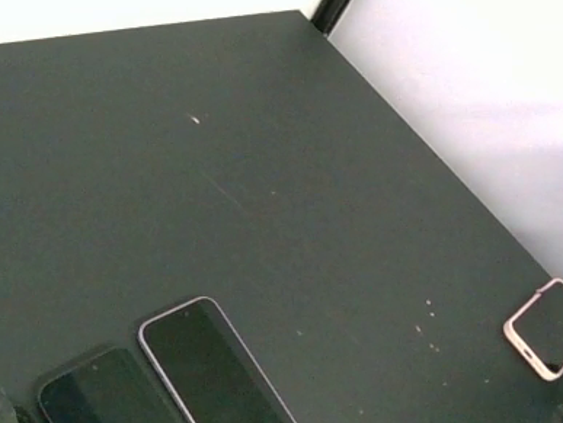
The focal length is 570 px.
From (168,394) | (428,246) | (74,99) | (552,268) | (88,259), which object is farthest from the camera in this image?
(552,268)

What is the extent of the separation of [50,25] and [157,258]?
0.27 metres

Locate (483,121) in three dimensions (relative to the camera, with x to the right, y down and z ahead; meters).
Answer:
(0.275, -0.122, 0.783)

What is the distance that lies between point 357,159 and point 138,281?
1.068ft

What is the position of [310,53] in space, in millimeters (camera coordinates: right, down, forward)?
(39, -210, 775)

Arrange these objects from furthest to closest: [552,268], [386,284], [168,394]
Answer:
[552,268] > [386,284] > [168,394]

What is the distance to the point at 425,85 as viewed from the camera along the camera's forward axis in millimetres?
822

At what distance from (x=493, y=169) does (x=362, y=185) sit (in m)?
0.25

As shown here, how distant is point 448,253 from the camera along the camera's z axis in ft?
2.12

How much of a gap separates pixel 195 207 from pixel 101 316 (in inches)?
5.64

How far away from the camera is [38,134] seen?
0.49m

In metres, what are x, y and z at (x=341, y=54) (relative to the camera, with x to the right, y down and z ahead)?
(0.083, -0.217, 0.809)

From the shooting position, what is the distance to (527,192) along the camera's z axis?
2.537 ft

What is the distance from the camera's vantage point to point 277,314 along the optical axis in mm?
488

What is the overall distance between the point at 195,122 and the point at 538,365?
437mm

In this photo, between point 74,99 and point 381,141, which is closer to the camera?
point 74,99

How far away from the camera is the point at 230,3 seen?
725mm

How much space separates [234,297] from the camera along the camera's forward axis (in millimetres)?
480

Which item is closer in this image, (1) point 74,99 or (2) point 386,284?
(1) point 74,99

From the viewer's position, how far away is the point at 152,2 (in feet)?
2.08

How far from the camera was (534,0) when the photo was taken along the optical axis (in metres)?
0.70

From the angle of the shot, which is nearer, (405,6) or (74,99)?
(74,99)

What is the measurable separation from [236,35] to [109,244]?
14.53 inches
